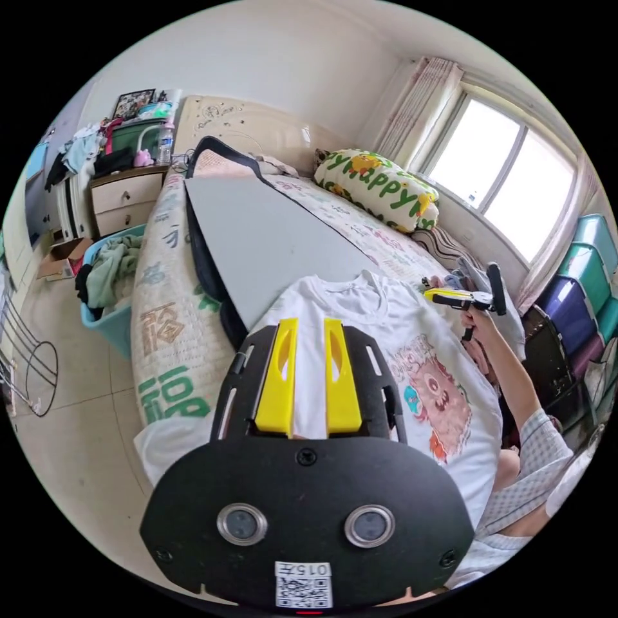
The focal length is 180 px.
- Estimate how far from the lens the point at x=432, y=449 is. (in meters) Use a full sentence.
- Along the camera's viewing axis, the point at x=432, y=449 is 0.184 m out.
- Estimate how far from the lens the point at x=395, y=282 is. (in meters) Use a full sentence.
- Along the camera's viewing axis, the point at x=395, y=282 is 0.474 m out.
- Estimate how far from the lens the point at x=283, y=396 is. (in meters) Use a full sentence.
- Along the camera's viewing axis, the point at x=283, y=396 is 0.071 m out.
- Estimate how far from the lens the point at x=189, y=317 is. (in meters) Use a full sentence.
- Along the camera's viewing axis, the point at x=189, y=317 is 0.223 m out.
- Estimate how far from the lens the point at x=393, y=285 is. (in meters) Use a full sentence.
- Along the camera's viewing axis, the point at x=393, y=285 is 0.451 m out.
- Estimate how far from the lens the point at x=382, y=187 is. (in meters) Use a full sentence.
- Along the camera's viewing axis, the point at x=382, y=187 is 1.045 m out.
